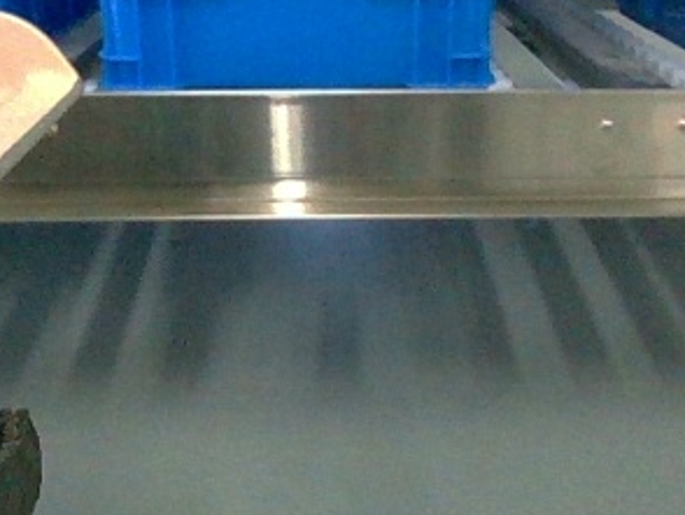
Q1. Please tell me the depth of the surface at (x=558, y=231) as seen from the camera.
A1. 126.5 cm.

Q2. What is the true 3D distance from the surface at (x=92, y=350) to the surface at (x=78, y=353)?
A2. 1.5 cm.

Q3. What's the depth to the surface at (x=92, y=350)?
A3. 104.1 cm.

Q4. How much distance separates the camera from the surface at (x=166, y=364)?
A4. 101.9 cm.

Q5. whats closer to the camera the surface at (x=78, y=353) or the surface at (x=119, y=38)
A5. The surface at (x=119, y=38).

